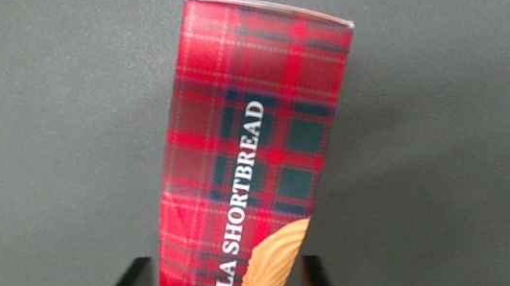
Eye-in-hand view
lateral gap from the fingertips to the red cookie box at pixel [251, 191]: right 0.012 meters
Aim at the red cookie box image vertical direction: up
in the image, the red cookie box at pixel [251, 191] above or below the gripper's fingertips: above
